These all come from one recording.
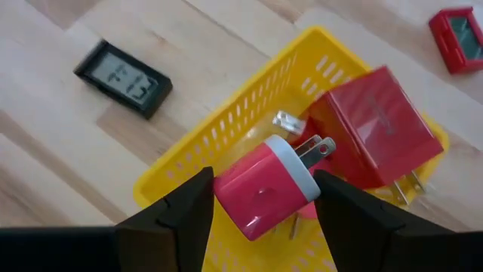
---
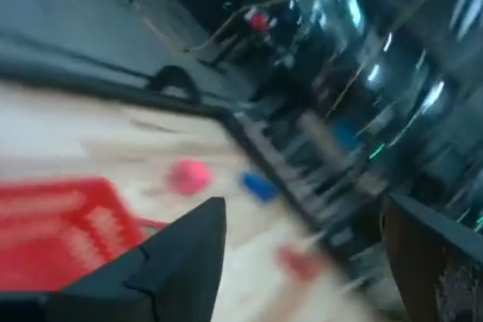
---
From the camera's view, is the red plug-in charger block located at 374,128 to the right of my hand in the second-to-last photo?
Yes

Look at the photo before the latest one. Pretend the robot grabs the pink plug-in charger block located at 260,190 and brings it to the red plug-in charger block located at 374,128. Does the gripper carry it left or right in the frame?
Right

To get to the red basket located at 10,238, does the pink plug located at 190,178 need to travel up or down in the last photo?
Down

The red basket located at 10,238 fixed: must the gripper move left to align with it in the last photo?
Yes

